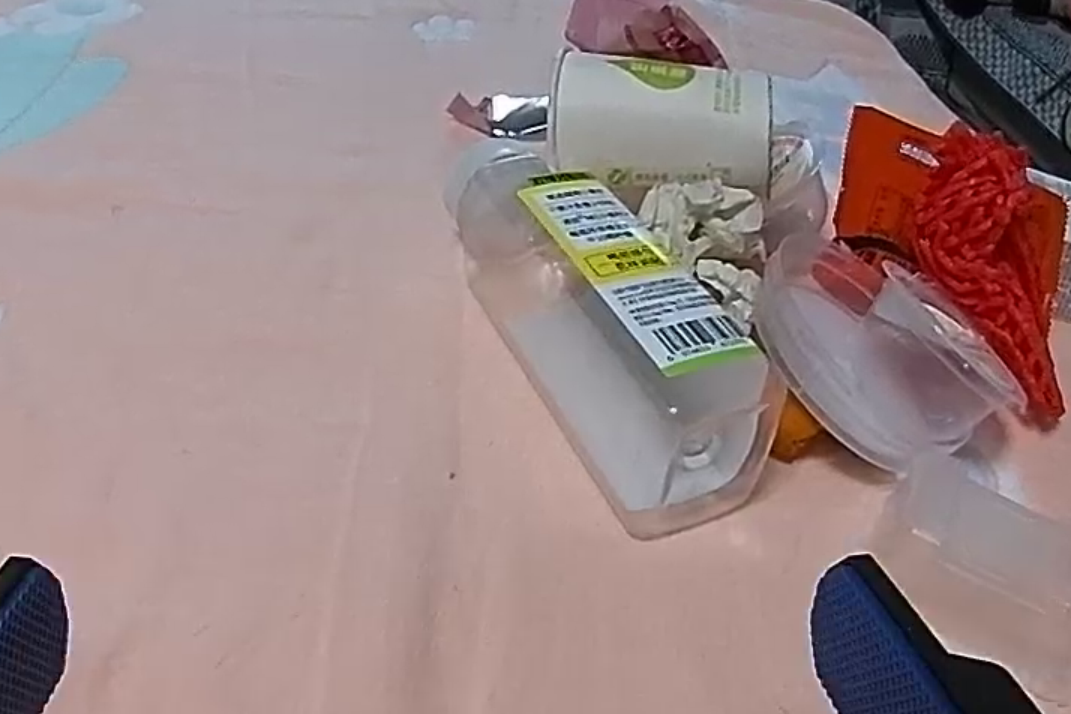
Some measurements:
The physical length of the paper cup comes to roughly 3.2 inches.
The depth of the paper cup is 12.8 inches.
